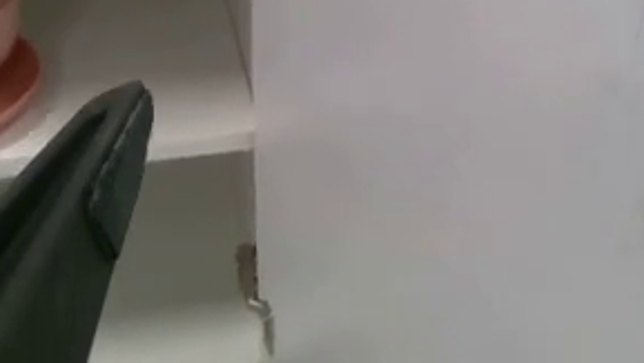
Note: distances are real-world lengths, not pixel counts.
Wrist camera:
Prompt: Measure the spot at (270, 339) to the spot at (121, 143), straight line.
Response: Around 22.6 inches, point to point.

Prompt: Measure the spot at (600, 157) to the spot at (638, 210), straight line.
Response: Around 0.7 inches, point to point.

Prompt: Measure the spot at (270, 63) to the spot at (128, 359), straight line.
Response: Around 15.6 inches, point to point.

Prompt: Where along the depth axis is the spot at (638, 210), counting from the camera?
Response: 7.4 inches.

Prompt: Work out how far the spot at (605, 105) is from the camera's viewpoint.
Response: That's 7.5 inches.

